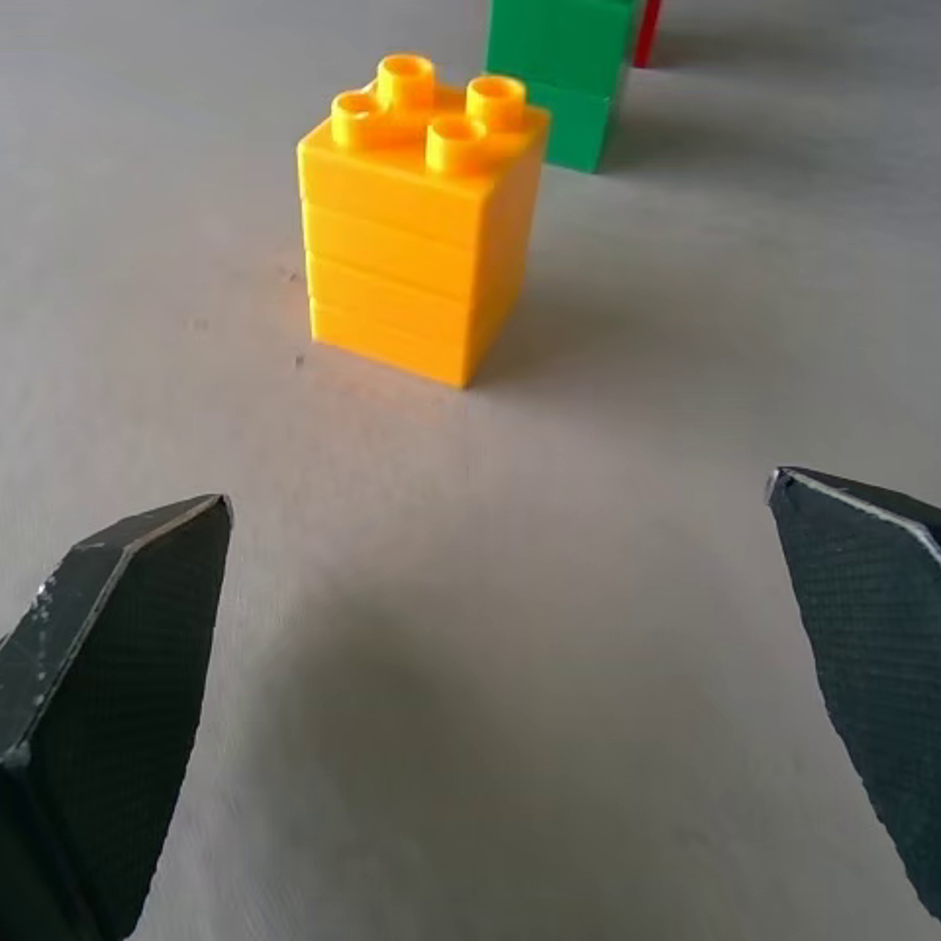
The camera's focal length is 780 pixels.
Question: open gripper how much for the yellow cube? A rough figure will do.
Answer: ~42 millimeters

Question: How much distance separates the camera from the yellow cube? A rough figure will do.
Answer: ~125 millimeters

